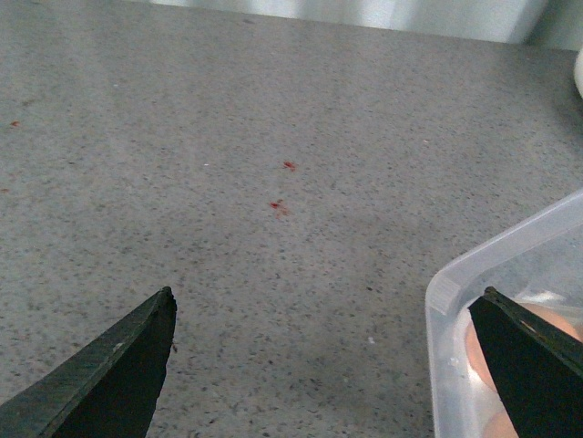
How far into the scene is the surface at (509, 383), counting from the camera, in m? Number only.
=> 0.086
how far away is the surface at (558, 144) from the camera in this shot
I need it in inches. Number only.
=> 12.9
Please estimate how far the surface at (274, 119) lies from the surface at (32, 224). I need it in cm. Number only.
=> 20.7
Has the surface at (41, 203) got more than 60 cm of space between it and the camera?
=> No.
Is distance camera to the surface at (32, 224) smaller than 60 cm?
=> Yes.
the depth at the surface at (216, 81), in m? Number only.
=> 0.373
